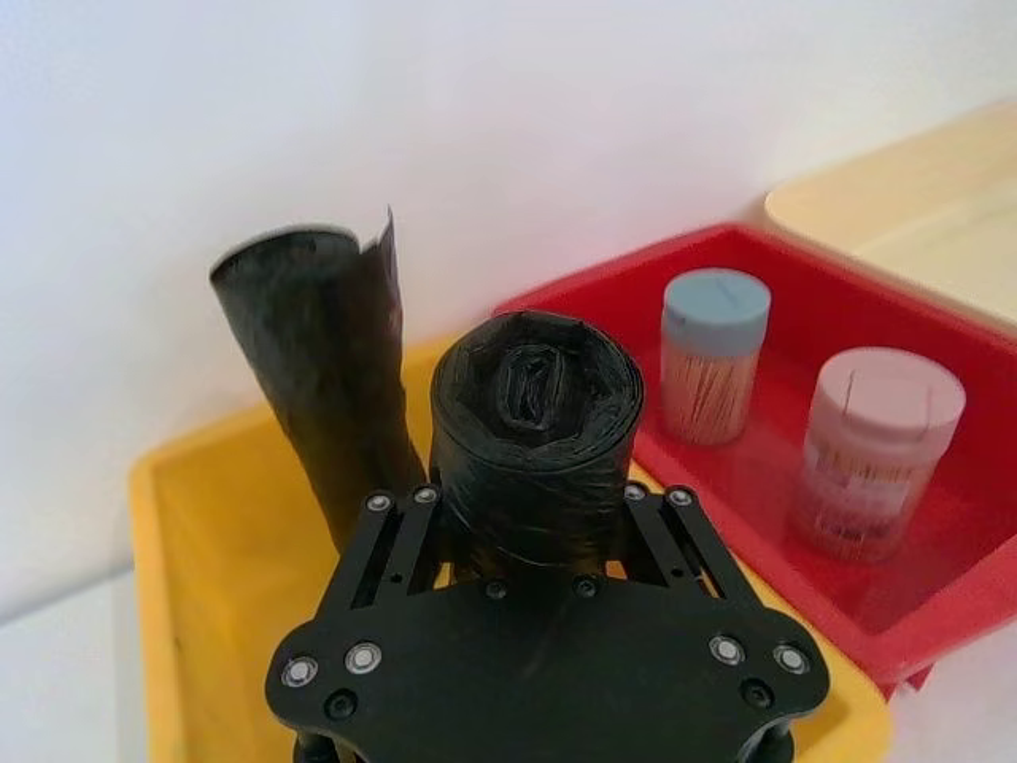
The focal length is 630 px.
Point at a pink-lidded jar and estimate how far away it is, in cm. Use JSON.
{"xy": [887, 406], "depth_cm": 23.1}
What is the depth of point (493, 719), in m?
0.09
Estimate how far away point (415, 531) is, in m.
0.14
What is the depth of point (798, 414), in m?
0.35
